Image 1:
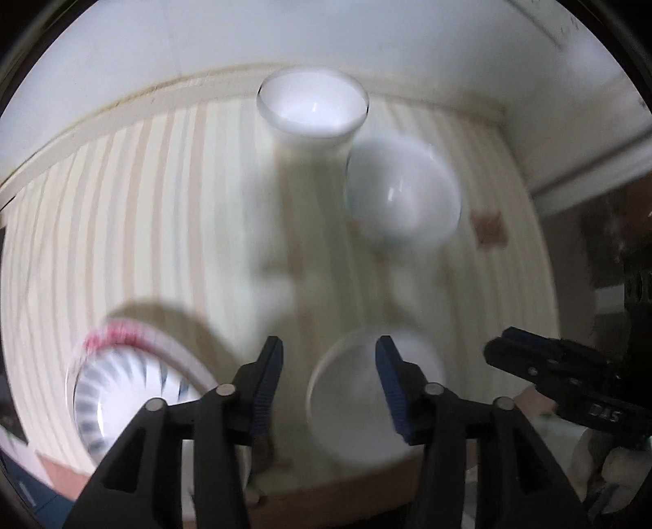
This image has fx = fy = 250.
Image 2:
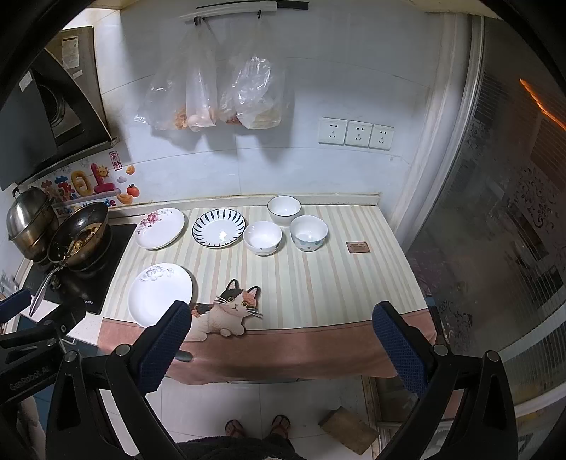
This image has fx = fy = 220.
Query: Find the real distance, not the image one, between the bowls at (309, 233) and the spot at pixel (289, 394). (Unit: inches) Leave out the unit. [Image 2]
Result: 36.6
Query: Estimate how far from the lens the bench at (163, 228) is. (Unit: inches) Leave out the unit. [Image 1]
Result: 8.4
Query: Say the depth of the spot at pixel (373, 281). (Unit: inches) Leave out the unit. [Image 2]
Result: 24.0
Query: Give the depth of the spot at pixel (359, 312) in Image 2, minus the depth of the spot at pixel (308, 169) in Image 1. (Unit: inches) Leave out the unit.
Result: 10.7
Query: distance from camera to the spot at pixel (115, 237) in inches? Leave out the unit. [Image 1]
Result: 7.7
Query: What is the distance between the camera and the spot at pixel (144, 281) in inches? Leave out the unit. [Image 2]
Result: 22.3
